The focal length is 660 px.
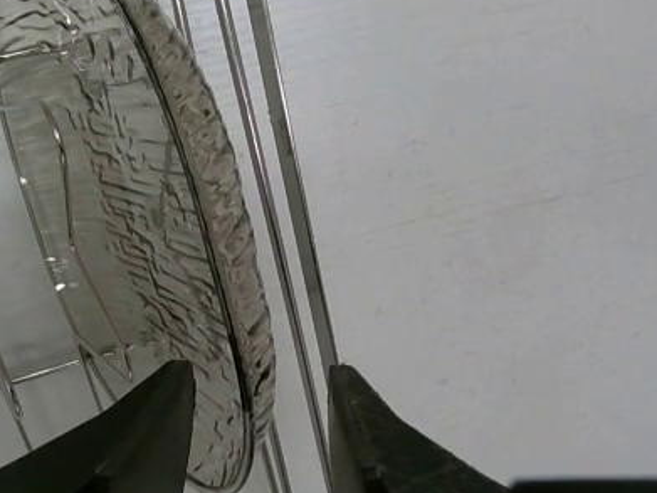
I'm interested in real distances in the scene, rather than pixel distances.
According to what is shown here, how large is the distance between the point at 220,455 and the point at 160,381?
3.7 cm

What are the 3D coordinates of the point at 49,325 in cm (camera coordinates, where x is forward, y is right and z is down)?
(25.5, -11.1, 3.1)

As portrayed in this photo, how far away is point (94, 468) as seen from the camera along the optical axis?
0.082 metres

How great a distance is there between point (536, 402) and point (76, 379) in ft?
0.769

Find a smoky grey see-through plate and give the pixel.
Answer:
(126, 180)

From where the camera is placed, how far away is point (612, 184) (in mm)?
335

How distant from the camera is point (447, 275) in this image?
12.40 inches

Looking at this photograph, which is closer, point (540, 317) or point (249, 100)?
point (249, 100)

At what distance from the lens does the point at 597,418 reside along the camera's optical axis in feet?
1.213

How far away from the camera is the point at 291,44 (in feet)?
0.874

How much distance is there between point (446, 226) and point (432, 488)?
0.238 m

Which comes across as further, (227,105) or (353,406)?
(227,105)

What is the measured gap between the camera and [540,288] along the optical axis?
0.335m

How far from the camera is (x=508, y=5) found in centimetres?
29.5

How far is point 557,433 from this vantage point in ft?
1.189

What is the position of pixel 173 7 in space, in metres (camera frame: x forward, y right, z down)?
(0.248, -0.058, -0.088)

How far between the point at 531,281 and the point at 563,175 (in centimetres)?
5.3

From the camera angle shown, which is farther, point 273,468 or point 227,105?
point 273,468
